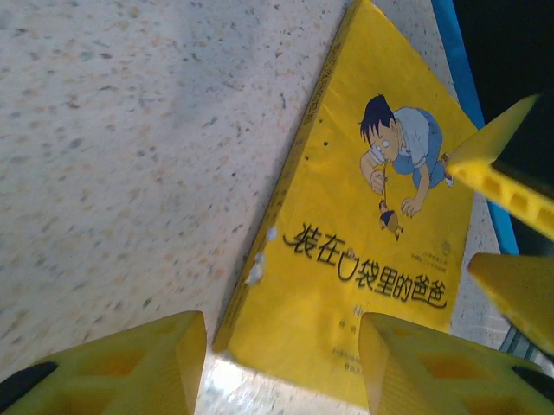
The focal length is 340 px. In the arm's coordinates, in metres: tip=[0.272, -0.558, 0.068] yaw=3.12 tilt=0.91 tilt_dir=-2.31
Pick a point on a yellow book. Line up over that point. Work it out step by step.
Yellow book: pixel (362, 233)
Spot straight below the gripper: (201, 311)
Error right in the image ≈ 0.079 m
Error up in the image ≈ 0.035 m
Image right, in the arm's axes = (cos(yaw), sin(yaw)) = (cos(3.12), sin(3.12)) = (-1.000, 0.022)
Image up, in the arm's axes = (-sin(yaw), cos(yaw)) = (-0.022, -1.000)
Move = error right · image right + error up · image up = 0.079 · (-1.000, 0.022) + 0.035 · (-0.022, -1.000) = (-0.080, -0.033) m
New position = tip + move = (0.272, -0.558) + (-0.080, -0.033) = (0.192, -0.591) m
Length of the move = √((-0.080)² + (-0.033)²) = 0.087 m
Lined up before the move (within 0.02 m)? 0.087 ≥ 0.02, so no
